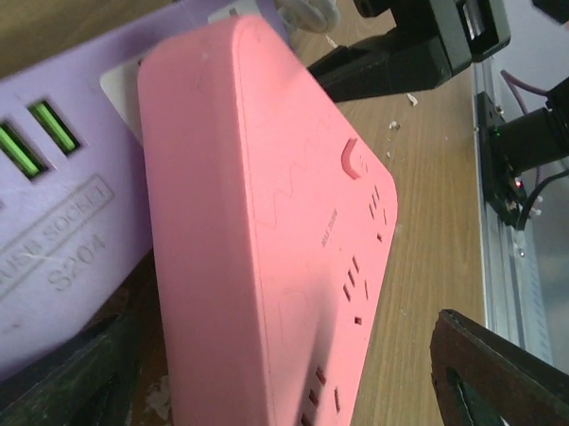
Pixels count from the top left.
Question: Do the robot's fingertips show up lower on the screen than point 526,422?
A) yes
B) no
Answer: B

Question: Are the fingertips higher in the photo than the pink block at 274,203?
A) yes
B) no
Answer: B

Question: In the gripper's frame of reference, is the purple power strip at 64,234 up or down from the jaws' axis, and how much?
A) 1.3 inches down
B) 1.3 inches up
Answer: B

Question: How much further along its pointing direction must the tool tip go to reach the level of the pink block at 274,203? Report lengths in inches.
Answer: 0.3 inches

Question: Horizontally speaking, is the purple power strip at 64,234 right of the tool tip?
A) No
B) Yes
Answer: A

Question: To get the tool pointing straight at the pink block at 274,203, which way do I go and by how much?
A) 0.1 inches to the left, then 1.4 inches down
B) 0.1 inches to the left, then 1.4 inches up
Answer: B

